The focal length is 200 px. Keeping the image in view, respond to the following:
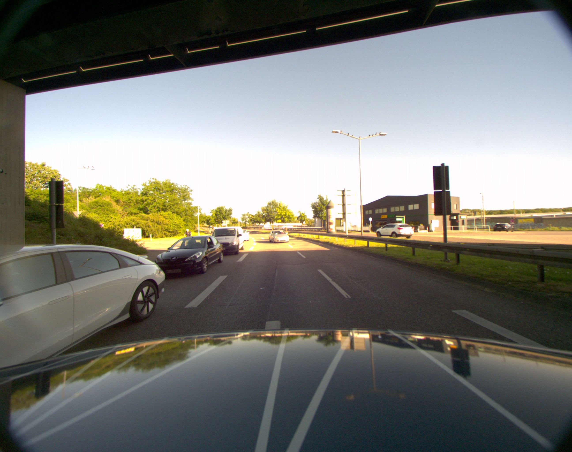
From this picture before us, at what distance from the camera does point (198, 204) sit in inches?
2404

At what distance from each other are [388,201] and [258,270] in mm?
46443

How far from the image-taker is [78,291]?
262 cm

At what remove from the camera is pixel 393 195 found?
45.6 metres

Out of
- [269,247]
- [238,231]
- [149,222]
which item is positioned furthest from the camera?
[149,222]

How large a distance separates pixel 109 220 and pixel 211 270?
44.2 m

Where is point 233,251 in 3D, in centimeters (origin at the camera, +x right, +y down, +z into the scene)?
(-334, 142, 1251)

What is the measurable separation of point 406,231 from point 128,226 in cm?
4745

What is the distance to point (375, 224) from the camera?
5071 cm

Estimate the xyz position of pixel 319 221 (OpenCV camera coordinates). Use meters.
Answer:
(12.71, -2.55, 79.56)

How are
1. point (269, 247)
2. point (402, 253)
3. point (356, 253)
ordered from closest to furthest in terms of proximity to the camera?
point (402, 253) → point (356, 253) → point (269, 247)

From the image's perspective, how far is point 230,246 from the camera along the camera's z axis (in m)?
12.5

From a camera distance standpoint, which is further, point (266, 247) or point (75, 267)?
point (266, 247)

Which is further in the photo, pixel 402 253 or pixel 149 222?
pixel 149 222

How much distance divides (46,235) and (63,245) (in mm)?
802

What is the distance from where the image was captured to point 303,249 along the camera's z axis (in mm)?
14845

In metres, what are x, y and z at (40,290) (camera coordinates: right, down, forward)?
(-2.85, 0.72, 2.32)

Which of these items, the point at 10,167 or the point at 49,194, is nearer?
the point at 10,167

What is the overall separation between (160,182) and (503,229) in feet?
243

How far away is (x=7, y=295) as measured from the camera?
221cm

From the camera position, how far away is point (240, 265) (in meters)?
9.48

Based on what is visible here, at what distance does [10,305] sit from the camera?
6.83ft

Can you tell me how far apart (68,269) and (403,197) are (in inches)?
1967
